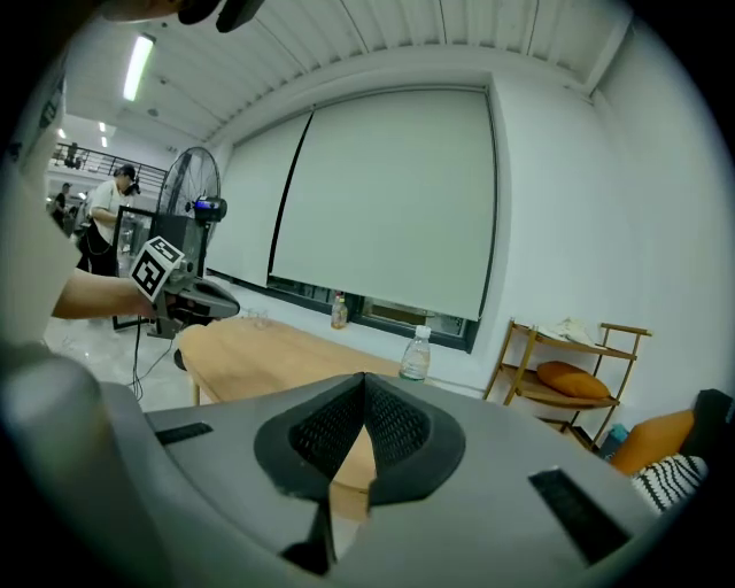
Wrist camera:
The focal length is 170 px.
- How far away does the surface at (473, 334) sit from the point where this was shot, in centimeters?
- Around 101.4 cm.
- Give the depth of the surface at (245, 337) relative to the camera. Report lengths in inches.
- Roughly 24.0 in from the viewpoint.
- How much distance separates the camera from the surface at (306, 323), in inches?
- 46.0 in from the camera.
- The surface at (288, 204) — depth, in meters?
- Maybe 1.445 m.
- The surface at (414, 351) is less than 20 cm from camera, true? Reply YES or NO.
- NO
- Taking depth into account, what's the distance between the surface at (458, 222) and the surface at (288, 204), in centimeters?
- Somewhere around 143.9 cm.
